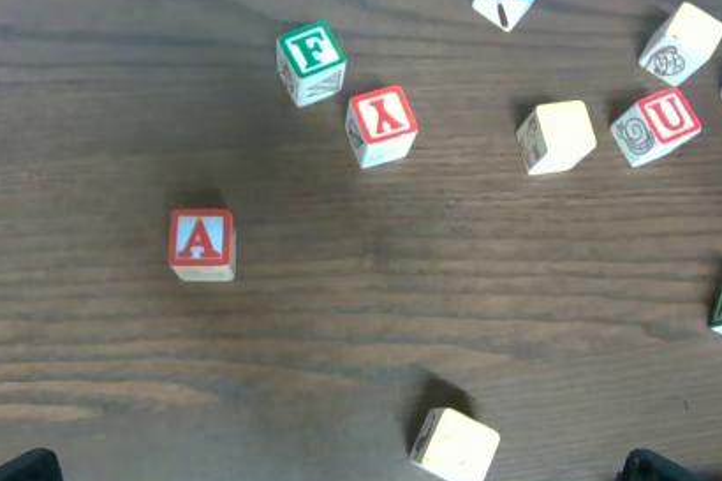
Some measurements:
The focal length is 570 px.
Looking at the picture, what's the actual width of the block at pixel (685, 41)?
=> 3.5 centimeters
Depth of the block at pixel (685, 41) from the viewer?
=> 34.1 centimeters
